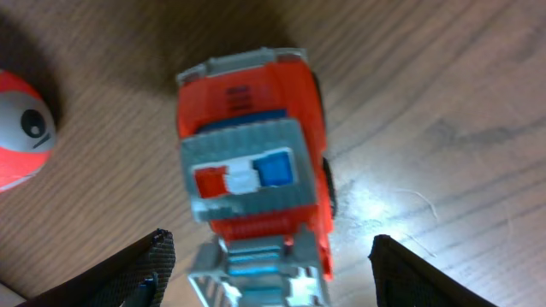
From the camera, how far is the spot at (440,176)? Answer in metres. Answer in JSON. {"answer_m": 0.157}
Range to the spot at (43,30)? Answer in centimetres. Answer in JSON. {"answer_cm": 13.2}
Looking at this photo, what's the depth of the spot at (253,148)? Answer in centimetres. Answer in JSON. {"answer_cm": 8.1}
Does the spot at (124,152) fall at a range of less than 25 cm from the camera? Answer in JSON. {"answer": true}
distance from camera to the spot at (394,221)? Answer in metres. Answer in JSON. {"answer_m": 0.168}
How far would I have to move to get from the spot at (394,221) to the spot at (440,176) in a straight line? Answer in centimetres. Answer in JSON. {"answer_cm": 3.7}
